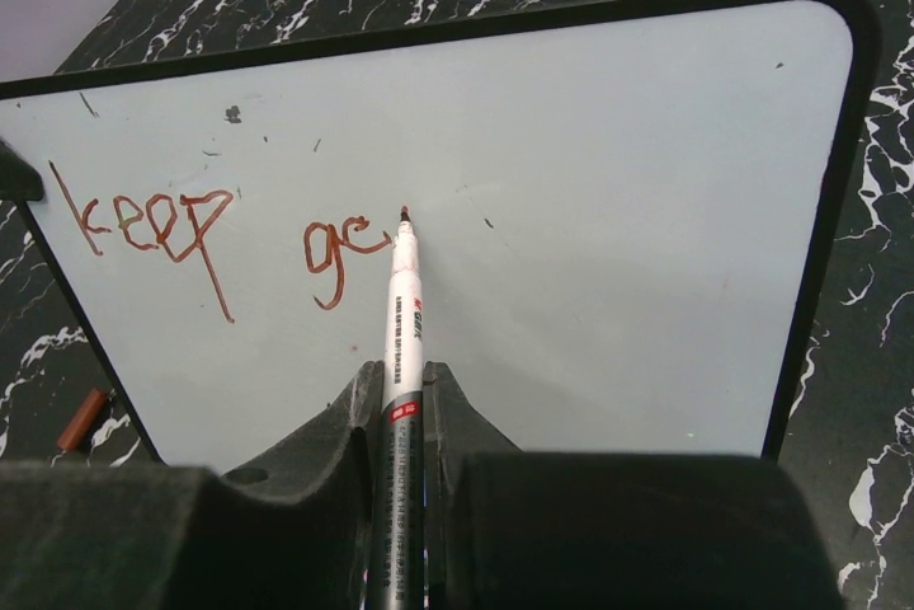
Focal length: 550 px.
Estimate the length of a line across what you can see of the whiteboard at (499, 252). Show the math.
Real span ≈ 28.5 cm
Edge pixels: (72, 291), (813, 224)
Span in the image = sqrt((813 - 72)^2 + (291 - 224)^2) = 744 px
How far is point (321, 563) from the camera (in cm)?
6.0
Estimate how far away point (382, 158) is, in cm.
17.7
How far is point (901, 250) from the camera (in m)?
0.280
